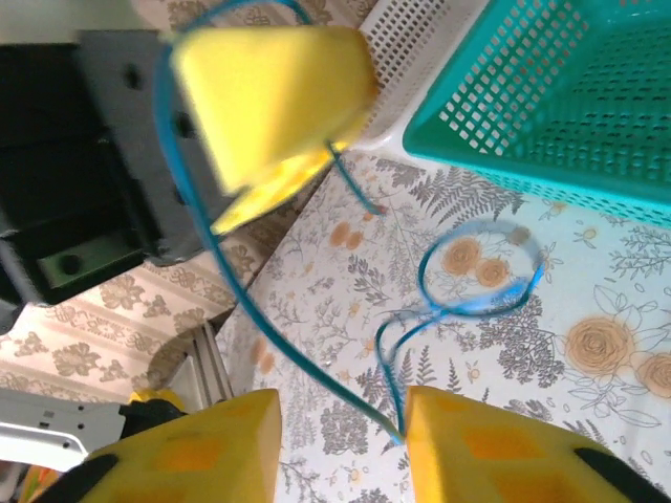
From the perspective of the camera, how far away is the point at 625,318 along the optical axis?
0.268m

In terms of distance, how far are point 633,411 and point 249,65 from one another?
0.285 m

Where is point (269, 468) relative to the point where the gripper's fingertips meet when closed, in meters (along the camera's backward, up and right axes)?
(0.003, -0.013, -0.016)

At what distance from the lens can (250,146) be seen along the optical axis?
0.270 ft

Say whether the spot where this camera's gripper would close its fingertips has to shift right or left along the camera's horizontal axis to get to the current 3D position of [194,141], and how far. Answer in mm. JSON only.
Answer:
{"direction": "left", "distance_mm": 32}

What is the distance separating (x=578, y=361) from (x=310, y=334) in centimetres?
30.7

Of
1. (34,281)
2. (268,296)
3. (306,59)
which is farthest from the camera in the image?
(268,296)

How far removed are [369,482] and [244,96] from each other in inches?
13.95

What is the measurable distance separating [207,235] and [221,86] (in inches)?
1.43

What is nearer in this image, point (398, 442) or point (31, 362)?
point (398, 442)

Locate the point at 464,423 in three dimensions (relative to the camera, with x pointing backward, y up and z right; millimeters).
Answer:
(-72, -30, 22)

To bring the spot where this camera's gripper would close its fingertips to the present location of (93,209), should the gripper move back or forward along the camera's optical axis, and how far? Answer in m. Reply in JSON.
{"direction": "forward", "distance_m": 0.023}

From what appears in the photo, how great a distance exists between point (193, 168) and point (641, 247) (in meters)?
0.308

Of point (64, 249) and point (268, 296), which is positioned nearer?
point (64, 249)

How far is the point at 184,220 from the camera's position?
0.105 m

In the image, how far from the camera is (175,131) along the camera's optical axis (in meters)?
0.090

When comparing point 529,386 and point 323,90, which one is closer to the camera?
point 323,90

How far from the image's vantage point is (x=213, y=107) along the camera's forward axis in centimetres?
8.0

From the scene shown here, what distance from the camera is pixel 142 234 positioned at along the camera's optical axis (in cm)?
12.2

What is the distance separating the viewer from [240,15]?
2.061 feet

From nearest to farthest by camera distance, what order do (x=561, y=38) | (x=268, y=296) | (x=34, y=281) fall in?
(x=34, y=281) < (x=561, y=38) < (x=268, y=296)

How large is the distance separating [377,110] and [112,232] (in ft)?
1.848

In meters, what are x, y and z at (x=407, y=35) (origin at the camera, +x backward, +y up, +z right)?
(-0.621, 0.330, 0.105)

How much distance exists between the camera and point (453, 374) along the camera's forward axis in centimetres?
34.0

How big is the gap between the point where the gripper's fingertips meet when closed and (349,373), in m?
0.348

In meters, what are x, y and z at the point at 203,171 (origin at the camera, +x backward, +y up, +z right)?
(-0.091, 0.018, -0.030)

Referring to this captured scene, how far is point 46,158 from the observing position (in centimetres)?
10.6
